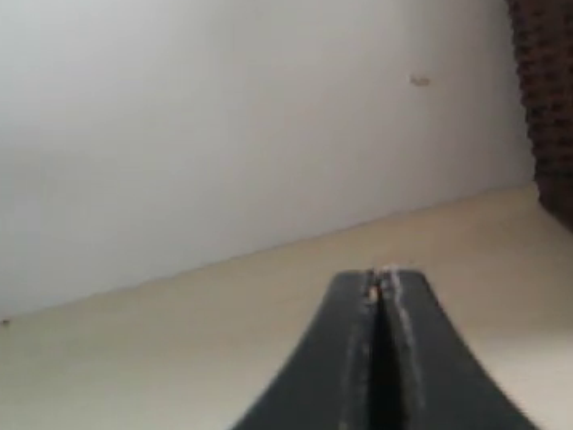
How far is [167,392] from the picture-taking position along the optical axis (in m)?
0.562

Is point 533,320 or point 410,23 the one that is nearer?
point 533,320

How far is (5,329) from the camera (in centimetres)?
71.5

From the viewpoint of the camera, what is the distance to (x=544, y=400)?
45.2cm

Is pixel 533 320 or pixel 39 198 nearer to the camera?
pixel 533 320

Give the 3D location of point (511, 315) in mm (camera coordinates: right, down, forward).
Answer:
(152, 68, 535)

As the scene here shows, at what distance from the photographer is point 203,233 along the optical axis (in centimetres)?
71.9

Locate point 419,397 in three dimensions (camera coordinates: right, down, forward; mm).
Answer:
(14, 19, 83)

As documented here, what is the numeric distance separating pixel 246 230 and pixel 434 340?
0.628m

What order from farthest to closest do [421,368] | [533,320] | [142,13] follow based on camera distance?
[142,13] > [533,320] > [421,368]

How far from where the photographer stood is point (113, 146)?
68.2 centimetres

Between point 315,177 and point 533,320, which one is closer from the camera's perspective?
point 533,320

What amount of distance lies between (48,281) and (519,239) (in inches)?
15.90

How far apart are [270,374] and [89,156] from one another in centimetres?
25.8

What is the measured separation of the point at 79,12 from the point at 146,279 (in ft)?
0.791

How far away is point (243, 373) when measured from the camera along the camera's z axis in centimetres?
55.8

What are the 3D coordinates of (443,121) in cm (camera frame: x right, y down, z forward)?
(14.0, -8.3, 69.1)

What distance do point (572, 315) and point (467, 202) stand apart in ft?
0.681

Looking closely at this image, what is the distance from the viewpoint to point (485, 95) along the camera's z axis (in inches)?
26.93

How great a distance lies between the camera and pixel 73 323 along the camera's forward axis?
2.274ft

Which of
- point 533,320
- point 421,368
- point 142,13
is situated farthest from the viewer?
point 142,13

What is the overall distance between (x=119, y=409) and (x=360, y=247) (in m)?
0.232

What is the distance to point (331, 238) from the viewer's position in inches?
28.14
